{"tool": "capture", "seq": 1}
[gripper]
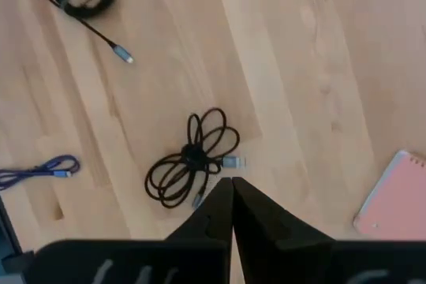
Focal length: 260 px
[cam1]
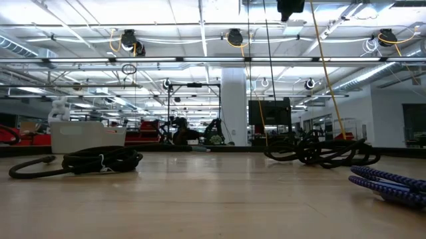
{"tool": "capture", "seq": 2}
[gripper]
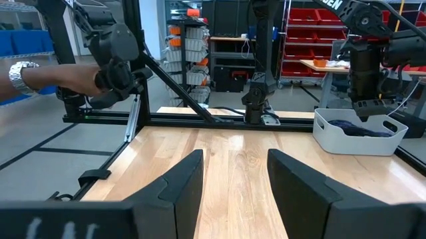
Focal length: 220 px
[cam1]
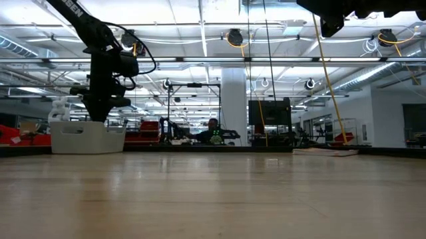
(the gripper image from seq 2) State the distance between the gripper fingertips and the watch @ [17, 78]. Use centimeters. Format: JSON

{"estimate_cm": 44.4}

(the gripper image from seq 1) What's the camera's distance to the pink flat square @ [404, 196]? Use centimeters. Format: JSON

{"estimate_cm": 34.4}

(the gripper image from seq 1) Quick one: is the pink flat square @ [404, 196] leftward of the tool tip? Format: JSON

{"estimate": false}

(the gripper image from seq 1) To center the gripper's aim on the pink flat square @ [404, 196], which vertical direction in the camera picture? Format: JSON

{"estimate": "down"}

